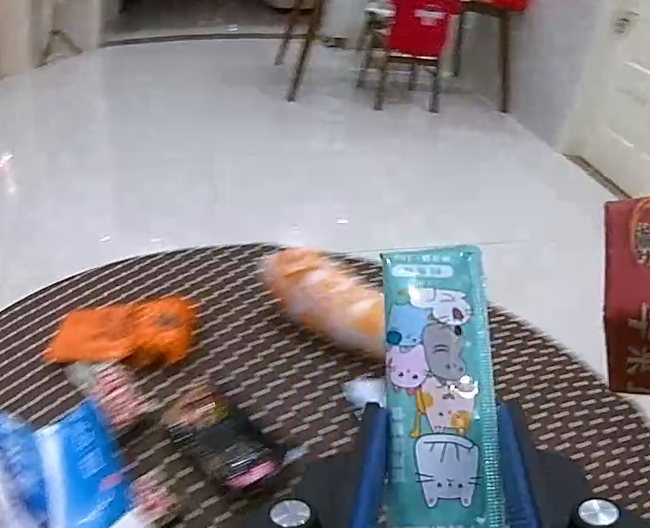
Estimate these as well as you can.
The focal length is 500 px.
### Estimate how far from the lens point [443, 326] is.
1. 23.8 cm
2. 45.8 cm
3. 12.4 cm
3. 12.4 cm

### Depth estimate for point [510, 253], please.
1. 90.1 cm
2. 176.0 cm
2. 176.0 cm

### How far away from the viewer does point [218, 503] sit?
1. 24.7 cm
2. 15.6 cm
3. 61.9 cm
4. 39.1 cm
1. 24.7 cm

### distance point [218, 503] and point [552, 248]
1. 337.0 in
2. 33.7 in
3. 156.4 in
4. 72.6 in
4. 72.6 in

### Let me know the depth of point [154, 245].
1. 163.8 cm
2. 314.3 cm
1. 163.8 cm

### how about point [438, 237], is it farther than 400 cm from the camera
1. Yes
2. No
2. No

